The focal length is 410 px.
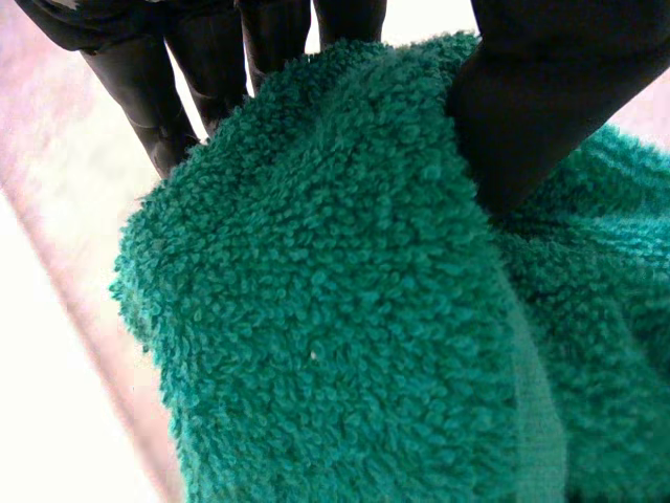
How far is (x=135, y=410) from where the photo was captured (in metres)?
0.554

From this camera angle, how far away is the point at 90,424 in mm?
508

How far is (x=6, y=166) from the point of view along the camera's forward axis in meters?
0.685

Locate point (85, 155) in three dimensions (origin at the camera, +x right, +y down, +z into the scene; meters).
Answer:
(-0.413, -0.164, 0.672)

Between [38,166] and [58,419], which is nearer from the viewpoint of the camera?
[58,419]

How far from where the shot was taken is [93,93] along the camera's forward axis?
70.2cm

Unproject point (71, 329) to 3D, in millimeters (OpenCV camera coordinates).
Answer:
(-372, 105, 573)

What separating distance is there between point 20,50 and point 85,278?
0.456 metres

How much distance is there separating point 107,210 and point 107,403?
0.294 m

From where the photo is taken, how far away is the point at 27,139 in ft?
2.271

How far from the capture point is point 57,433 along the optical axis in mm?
508

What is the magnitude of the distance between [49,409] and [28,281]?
0.595 feet

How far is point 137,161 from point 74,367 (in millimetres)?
327

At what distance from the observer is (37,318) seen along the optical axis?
1.795 ft

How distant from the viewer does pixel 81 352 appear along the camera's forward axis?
1.837ft

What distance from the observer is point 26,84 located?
71.3cm

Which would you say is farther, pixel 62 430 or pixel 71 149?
pixel 71 149

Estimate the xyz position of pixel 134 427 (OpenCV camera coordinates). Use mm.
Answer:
(-269, 230, 545)

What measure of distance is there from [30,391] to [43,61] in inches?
22.46

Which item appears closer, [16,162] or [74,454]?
[74,454]

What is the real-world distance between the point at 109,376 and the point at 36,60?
1.907 ft
